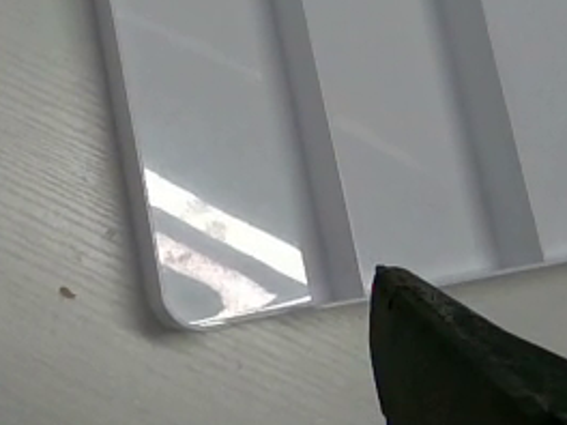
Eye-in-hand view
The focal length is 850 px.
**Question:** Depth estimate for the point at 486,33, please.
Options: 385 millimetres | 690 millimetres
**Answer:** 385 millimetres

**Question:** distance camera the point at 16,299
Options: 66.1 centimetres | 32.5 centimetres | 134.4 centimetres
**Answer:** 32.5 centimetres

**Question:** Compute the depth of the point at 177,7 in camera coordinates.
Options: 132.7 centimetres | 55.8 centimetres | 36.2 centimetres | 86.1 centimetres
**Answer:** 36.2 centimetres

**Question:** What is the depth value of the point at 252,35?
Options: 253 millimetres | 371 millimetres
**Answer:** 371 millimetres

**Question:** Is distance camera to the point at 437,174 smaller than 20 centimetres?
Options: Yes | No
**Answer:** No

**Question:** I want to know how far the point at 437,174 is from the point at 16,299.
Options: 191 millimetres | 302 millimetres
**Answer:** 191 millimetres

